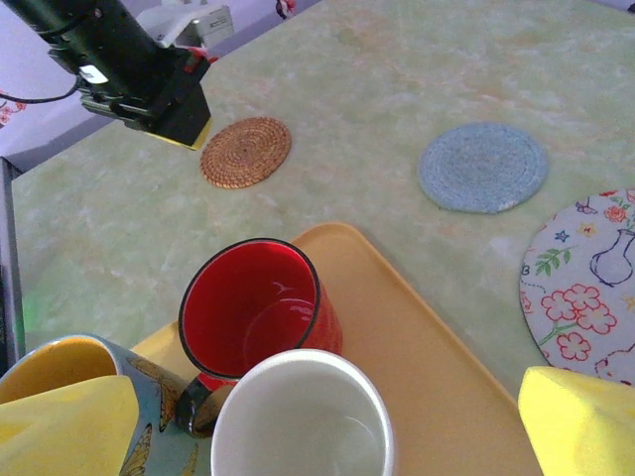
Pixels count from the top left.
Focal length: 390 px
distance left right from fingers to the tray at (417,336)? right 6.7 centimeters
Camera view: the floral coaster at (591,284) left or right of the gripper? right
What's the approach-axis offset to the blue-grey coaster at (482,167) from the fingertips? 26.8 centimeters
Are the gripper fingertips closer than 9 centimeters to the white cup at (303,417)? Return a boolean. false
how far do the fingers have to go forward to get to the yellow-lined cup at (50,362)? 9.7 centimeters
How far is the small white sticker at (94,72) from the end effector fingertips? 27.9 centimeters
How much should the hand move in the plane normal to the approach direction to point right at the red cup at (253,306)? left 5.3 centimeters, down 10.0 centimeters
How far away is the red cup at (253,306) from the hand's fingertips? 21.1 centimeters
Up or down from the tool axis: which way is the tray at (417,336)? down
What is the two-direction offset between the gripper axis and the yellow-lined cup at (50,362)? left 15.4 centimeters, down 8.1 centimeters
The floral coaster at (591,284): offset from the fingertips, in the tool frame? right 18.9 centimeters, down 6.9 centimeters, forward 16.2 centimeters
